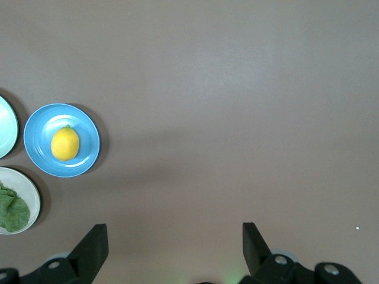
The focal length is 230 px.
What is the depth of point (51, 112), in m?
0.59
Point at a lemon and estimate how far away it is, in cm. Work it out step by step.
Pixel: (65, 144)
Opposite edges: (54, 156), (76, 133)
Span in the image = √((76 - 54)² + (156 - 133)²) = 32 px
Physical span ≈ 7.6 cm
Distance from the camera = focal length × physical span / span in the image = 230 × 7.6 / 32 = 54.6 cm
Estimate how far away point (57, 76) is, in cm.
58.8
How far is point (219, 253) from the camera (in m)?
0.68
